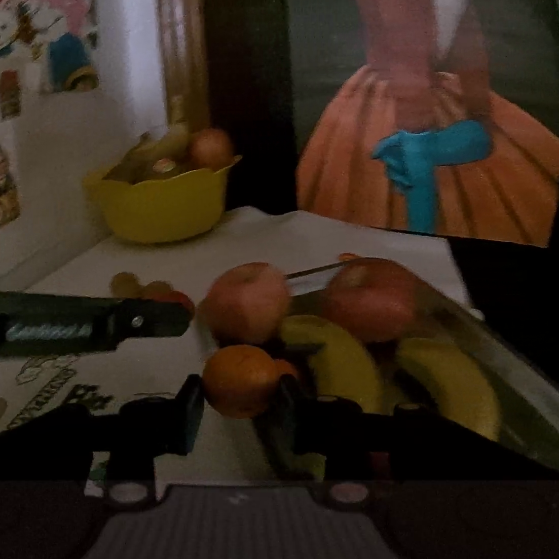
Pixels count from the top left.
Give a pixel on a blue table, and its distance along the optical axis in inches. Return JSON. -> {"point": null, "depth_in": null}
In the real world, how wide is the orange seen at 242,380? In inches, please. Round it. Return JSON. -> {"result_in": 1}
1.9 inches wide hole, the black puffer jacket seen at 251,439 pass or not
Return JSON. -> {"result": null}
